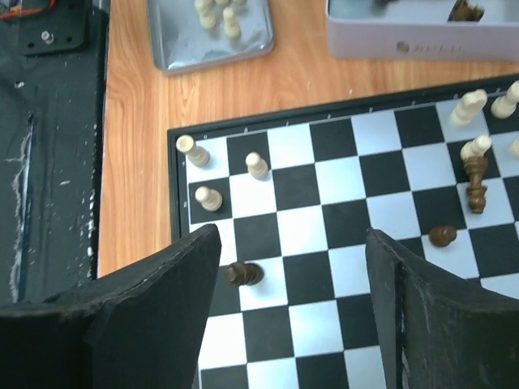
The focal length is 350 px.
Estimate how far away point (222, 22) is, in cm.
34.5
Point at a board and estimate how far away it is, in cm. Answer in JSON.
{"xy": [360, 154], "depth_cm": 28.3}
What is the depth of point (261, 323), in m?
0.26
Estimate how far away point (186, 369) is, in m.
0.11
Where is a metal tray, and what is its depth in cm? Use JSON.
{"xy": [190, 48], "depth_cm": 34.1}
